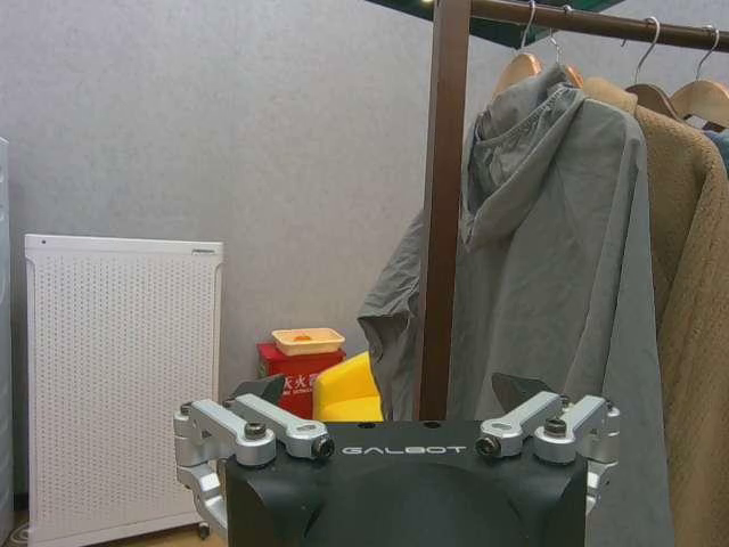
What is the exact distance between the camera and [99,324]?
4.739 ft

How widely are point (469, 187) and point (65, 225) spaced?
164.5 centimetres

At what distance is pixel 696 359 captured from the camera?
381 mm

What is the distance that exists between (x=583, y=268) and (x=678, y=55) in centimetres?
147.3

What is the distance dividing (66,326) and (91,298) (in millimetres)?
114

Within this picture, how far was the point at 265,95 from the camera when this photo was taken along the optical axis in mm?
1917

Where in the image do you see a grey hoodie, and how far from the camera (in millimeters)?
(537, 296), 486 millimeters

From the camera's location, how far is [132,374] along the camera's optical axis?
1508mm

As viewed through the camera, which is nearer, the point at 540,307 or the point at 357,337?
the point at 540,307

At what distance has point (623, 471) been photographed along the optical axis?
36.0 centimetres

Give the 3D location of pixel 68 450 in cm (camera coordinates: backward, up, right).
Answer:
(-145.3, -55.5, -97.3)

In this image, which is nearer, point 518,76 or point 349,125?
point 518,76

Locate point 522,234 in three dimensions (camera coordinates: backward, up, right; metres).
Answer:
(-0.503, 0.052, 0.175)

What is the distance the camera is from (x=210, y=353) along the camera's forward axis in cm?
161.6

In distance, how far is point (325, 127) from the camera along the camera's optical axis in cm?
204.9

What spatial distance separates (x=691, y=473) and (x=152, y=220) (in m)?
1.847

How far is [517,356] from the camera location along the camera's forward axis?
503 mm

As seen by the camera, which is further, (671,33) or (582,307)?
(671,33)
